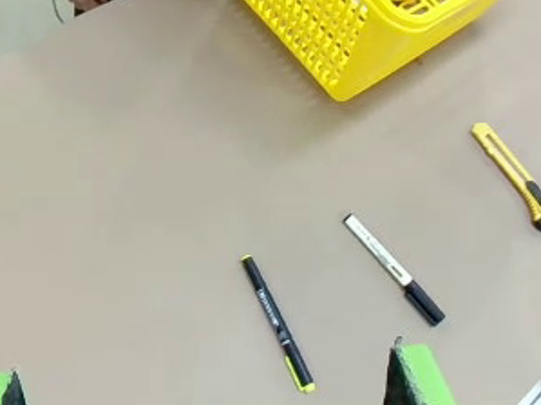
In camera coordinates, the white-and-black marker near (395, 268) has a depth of 63 centimeters.
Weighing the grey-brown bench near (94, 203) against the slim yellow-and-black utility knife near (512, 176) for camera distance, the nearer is the grey-brown bench.
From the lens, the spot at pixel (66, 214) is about 57 centimeters away.
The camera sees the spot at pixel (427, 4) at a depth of 78 centimeters.
